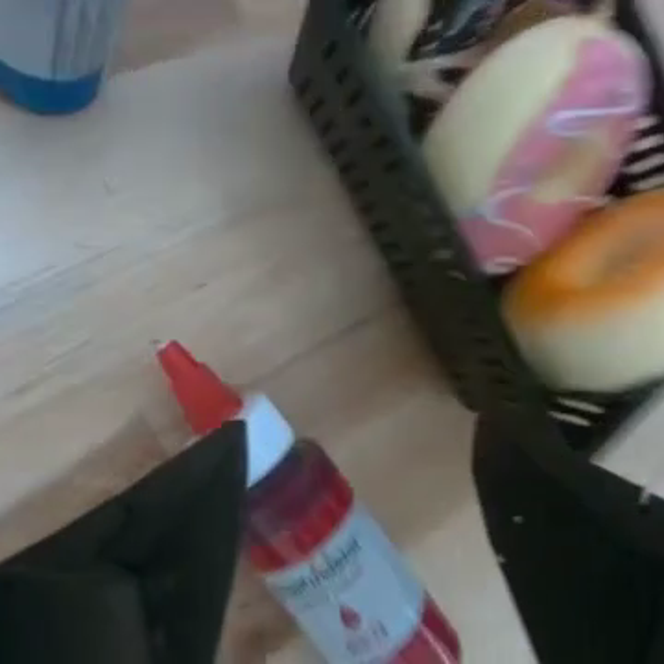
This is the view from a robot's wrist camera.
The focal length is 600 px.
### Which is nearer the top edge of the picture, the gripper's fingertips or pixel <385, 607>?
the gripper's fingertips

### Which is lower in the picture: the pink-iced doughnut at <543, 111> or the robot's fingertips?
the robot's fingertips

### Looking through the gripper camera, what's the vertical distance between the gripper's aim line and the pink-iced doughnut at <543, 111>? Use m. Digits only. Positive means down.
-0.058

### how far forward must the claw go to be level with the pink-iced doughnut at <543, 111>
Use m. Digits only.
0.064

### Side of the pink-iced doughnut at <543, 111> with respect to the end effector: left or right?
right

